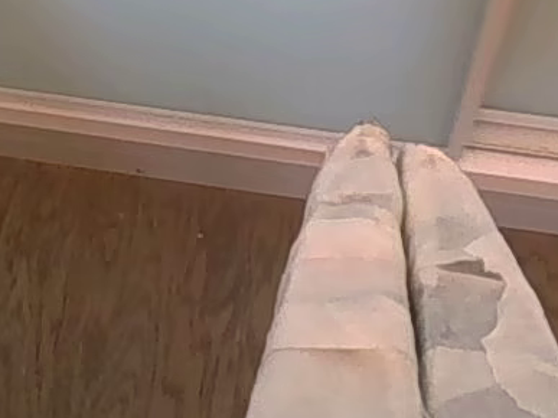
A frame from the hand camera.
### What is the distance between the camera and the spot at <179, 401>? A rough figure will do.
28 in.

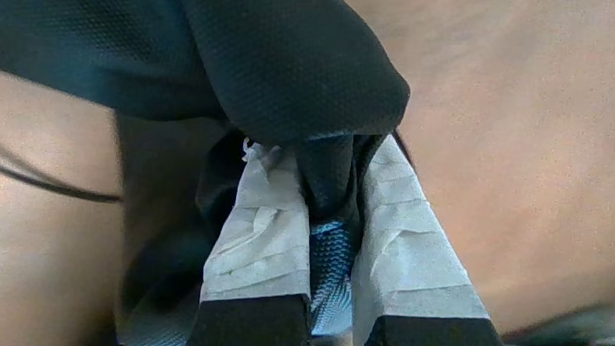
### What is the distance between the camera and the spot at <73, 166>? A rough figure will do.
22 in.

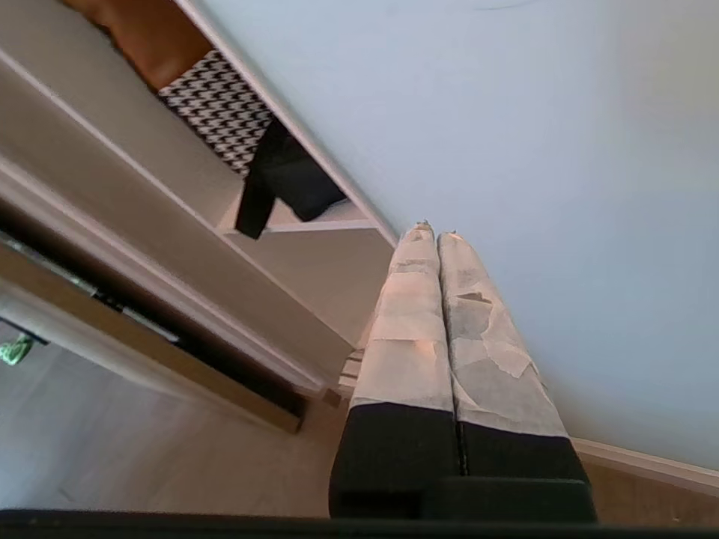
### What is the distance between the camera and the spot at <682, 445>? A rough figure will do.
23 in.

